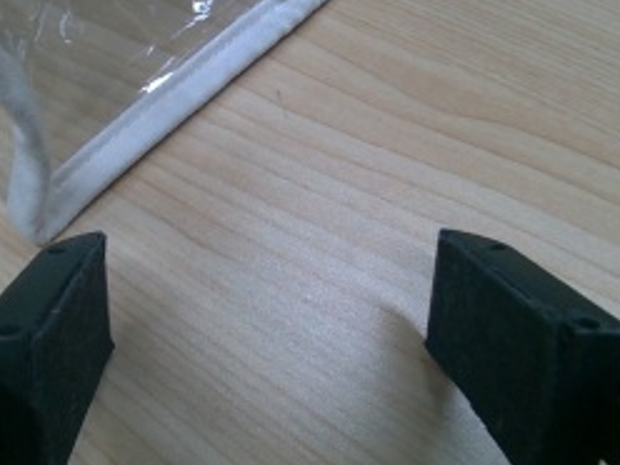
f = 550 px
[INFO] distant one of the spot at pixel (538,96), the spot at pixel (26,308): the spot at pixel (538,96)
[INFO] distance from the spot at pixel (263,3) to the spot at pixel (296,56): 0.8 inches
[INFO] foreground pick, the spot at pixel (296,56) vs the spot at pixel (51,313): the spot at pixel (51,313)
